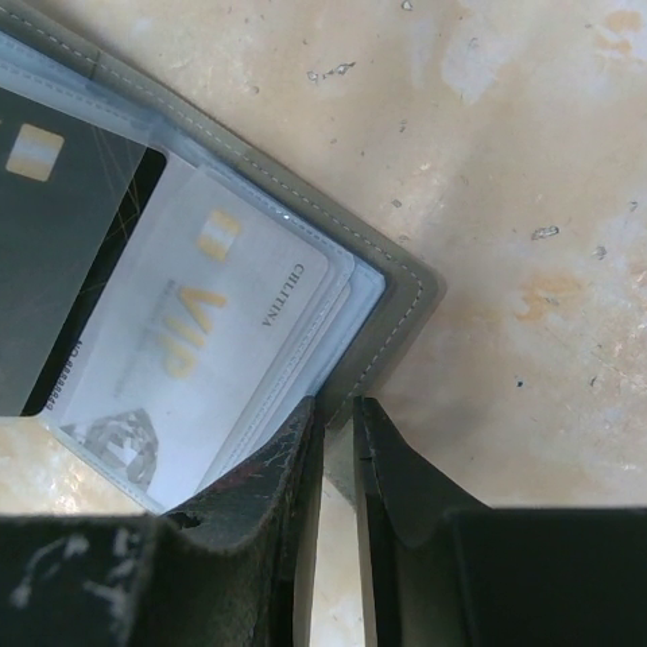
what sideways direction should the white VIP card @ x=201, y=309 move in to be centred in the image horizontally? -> Right.
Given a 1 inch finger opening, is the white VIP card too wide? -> Yes.
